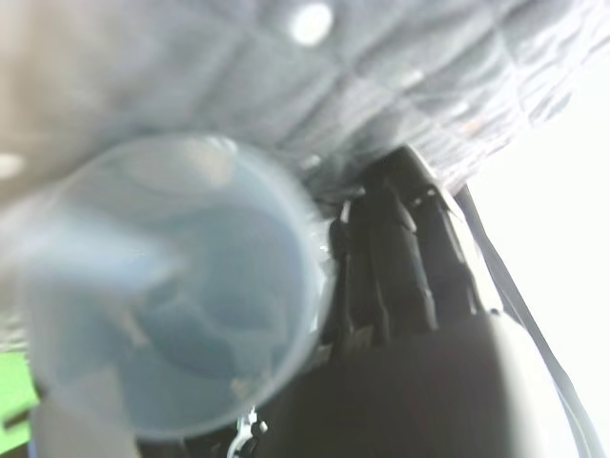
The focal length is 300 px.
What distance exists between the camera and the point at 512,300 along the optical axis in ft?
1.334

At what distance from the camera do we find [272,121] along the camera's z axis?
3.28 inches

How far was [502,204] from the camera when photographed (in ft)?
1.188

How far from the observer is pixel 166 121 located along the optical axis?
6.9 cm

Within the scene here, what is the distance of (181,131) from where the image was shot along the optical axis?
6.8 centimetres

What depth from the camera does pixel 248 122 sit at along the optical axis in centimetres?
7.7

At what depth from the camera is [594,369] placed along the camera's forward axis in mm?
365
